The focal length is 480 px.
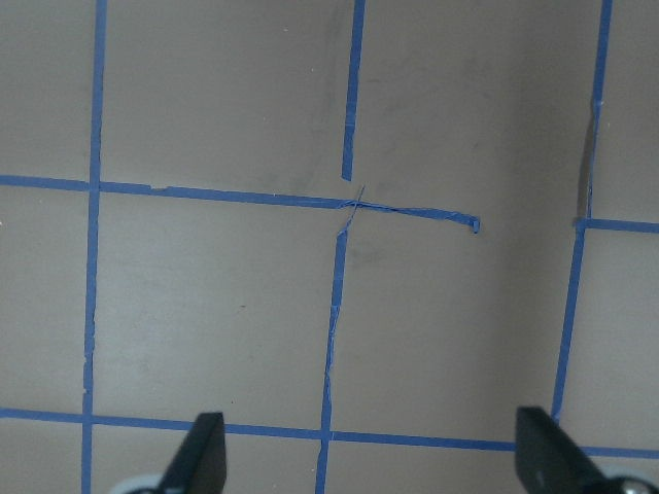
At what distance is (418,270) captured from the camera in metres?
0.479

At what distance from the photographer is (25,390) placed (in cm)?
48.6

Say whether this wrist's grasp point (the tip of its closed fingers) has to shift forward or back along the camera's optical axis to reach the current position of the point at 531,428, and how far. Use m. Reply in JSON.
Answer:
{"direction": "back", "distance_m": 0.026}

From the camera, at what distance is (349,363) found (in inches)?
19.23

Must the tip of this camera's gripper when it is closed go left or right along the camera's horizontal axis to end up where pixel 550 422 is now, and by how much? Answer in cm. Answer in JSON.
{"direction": "right", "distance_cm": 4.9}

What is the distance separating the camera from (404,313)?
48.3 cm

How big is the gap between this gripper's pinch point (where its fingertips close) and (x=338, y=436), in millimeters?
363

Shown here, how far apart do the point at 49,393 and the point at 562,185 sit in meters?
0.557

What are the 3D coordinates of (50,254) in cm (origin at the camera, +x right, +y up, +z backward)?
(-27.7, -0.6, -47.2)

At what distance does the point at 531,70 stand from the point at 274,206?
0.920 ft

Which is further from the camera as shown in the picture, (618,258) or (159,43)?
(618,258)

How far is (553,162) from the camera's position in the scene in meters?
0.468

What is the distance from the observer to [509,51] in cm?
45.6

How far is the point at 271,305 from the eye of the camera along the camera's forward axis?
48.0 cm

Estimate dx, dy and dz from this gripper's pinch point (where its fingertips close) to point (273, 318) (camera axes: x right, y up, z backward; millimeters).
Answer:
(-70, -13, -322)

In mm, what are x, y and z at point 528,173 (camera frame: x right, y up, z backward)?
(194, 74, -469)

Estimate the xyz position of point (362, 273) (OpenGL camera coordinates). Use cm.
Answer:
(3.2, -2.5, -47.8)

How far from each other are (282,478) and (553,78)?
48.5 centimetres

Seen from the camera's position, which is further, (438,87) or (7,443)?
(7,443)

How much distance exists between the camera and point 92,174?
46.3cm

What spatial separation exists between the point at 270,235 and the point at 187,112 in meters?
0.141

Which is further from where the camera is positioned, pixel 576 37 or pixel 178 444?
pixel 178 444

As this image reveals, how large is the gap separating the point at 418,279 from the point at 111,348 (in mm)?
317

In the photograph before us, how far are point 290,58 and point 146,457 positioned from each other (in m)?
0.429

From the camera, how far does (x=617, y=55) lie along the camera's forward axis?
457mm
